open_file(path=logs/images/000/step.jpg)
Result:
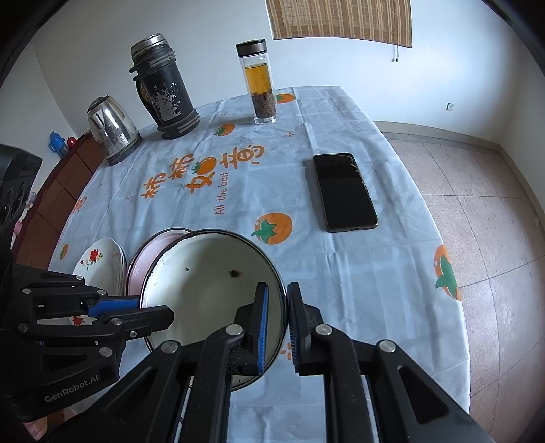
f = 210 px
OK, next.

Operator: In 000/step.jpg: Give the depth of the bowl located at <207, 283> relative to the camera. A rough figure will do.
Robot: 16 centimetres
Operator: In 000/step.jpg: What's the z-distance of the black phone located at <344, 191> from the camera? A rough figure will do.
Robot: 30 centimetres
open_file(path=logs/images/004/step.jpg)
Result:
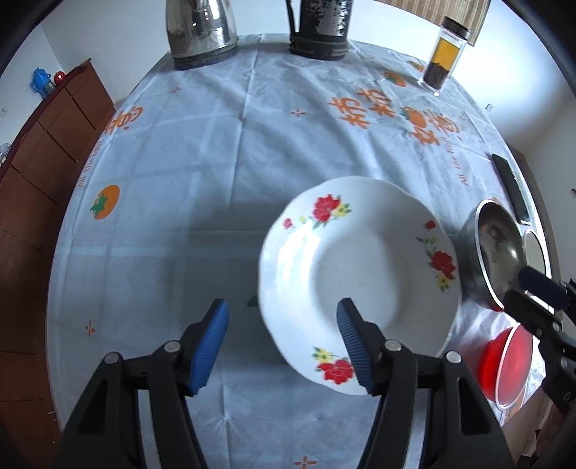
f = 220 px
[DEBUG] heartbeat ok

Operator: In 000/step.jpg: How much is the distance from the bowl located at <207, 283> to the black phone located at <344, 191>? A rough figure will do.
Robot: 24 centimetres
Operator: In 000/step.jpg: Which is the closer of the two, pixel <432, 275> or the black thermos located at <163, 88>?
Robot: pixel <432, 275>
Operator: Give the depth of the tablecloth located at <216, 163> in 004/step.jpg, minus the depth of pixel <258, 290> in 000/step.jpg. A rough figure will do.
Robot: 13 centimetres
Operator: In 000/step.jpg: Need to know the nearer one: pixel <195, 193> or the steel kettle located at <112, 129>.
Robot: pixel <195, 193>
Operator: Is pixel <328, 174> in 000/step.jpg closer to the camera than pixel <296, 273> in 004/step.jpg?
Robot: no
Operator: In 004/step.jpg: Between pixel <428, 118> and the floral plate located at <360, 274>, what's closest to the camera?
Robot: the floral plate located at <360, 274>
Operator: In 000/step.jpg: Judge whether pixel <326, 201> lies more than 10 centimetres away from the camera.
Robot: yes
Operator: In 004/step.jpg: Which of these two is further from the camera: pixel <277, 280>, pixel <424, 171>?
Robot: pixel <424, 171>
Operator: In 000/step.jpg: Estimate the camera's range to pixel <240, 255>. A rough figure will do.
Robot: 15 centimetres
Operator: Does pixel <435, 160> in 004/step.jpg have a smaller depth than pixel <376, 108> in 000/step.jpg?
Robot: yes
